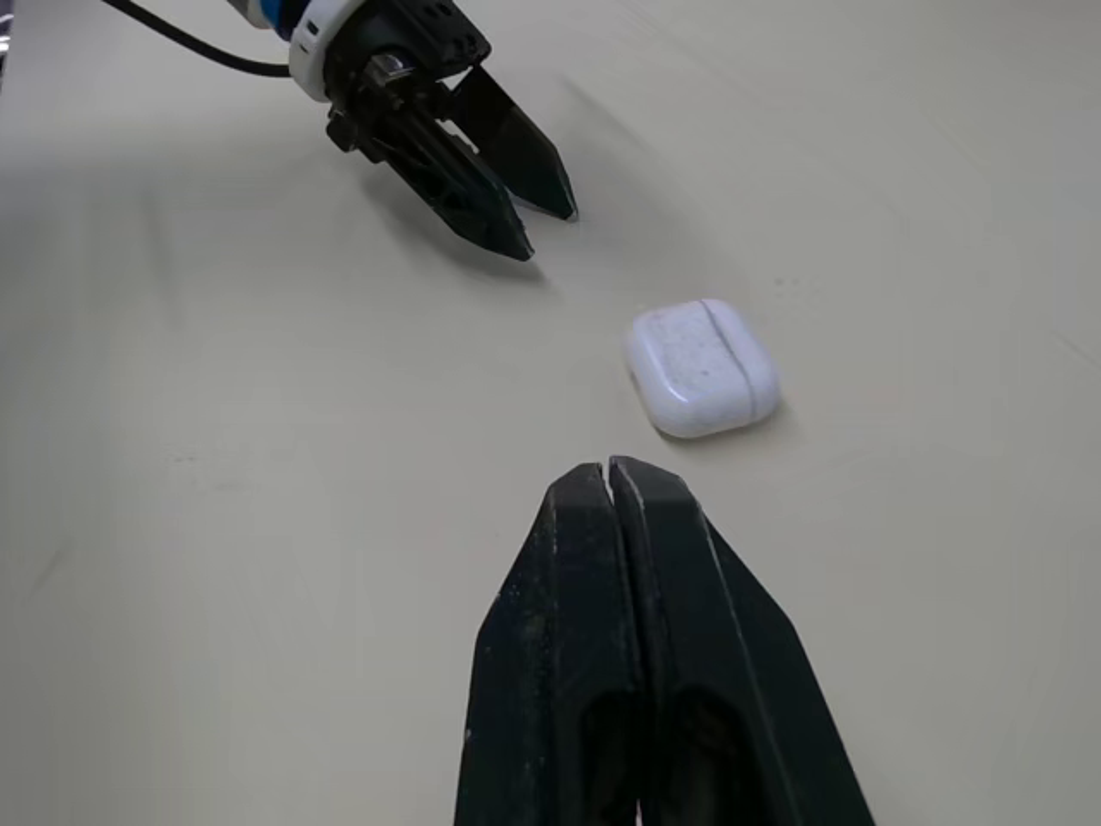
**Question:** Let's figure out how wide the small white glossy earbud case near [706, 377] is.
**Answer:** 1.7 inches.

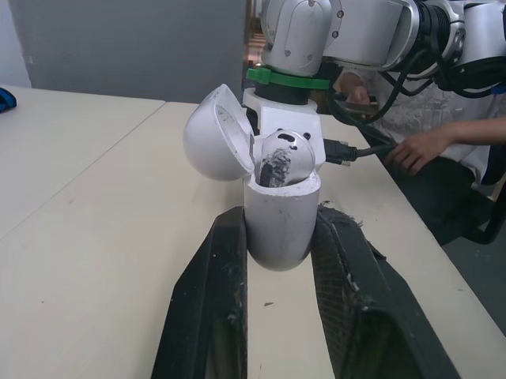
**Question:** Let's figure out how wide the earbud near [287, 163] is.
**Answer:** 0.5 inches.

